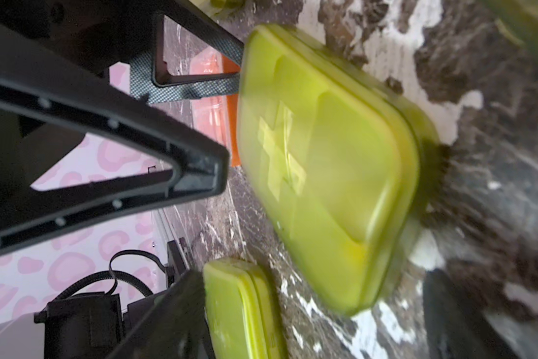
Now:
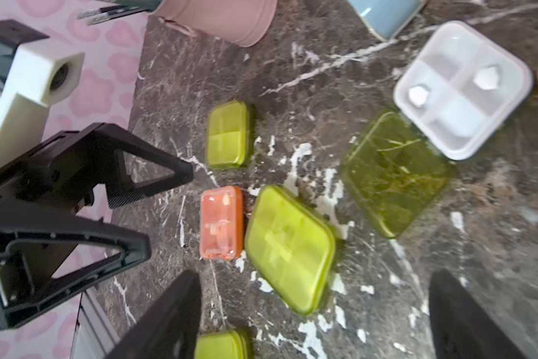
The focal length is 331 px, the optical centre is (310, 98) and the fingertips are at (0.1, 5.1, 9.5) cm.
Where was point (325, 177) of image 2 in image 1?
out of view
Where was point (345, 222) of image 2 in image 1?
[453, 96]
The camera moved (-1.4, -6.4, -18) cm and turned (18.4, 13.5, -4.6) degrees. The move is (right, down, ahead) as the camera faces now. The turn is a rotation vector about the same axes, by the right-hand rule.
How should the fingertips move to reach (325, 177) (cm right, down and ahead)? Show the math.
In image 1: out of view, so can't triangulate
Depth: about 29.0 cm
Right of the camera: about 1.3 cm
Down from the camera: about 6.4 cm
From the fingertips = (right, down, depth) - fingertips = (1.3, 6.4, 29.0) - (0.1, 5.1, 9.5) = (1.2, 1.3, 19.5) cm
If I closed now, would that point be between the fingertips? no
